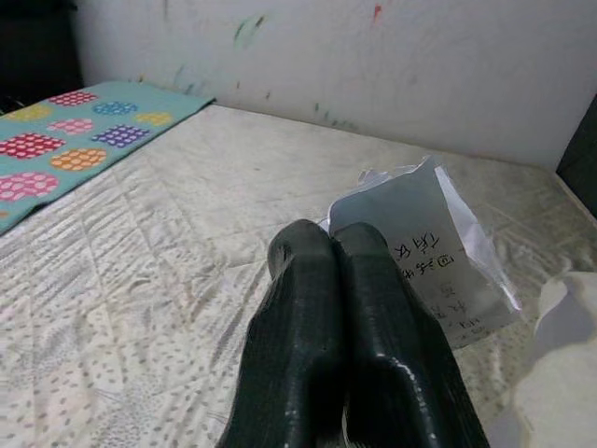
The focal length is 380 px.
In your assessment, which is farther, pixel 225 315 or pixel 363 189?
pixel 225 315

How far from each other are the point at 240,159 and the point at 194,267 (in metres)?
0.44

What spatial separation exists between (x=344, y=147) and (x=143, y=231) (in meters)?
0.67

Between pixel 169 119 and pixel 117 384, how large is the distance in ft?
2.93

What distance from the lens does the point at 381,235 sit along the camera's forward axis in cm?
10.3

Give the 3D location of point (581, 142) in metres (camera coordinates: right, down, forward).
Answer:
(0.816, -0.227, 1.091)

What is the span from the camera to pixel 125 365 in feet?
1.64

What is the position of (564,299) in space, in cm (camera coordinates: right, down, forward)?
(40.6, 11.8, 57.7)

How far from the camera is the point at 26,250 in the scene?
655 millimetres

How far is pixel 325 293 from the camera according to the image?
0.07 metres

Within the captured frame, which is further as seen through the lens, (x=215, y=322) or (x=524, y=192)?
(x=524, y=192)

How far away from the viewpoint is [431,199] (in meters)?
0.11

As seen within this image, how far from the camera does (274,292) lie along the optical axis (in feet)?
0.23

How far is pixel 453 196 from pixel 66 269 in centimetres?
67.6

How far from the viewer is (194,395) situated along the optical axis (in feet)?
1.56

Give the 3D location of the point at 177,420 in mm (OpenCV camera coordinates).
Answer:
(-141, 234, 448)

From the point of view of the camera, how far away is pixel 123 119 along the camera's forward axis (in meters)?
1.14

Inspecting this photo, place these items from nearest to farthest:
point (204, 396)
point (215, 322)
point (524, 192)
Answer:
point (204, 396) < point (215, 322) < point (524, 192)

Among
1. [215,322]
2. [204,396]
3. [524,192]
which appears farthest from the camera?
[524,192]

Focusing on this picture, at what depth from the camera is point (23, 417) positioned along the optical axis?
17.13 inches

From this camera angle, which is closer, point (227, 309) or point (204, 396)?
point (204, 396)

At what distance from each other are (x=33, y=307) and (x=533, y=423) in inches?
25.90

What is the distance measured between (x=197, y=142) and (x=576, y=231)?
3.303 feet
